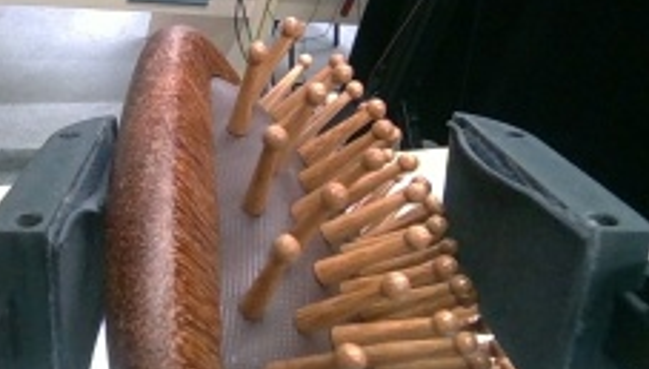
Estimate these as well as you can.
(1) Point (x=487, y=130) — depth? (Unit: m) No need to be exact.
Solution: I'd estimate 0.1 meters.
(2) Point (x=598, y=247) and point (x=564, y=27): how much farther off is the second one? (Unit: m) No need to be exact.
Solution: By about 1.3 meters.
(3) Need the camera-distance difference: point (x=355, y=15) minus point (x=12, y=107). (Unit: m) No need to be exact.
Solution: The gap is 0.3 meters.
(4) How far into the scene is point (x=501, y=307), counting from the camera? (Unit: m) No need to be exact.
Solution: That's 0.1 meters.
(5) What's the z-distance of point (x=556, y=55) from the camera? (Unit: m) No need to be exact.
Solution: It's about 1.4 meters away.
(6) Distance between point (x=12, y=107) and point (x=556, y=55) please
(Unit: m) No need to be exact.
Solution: Just about 1.3 meters.
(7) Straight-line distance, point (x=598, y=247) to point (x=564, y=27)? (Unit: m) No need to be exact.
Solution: They're about 1.5 meters apart.
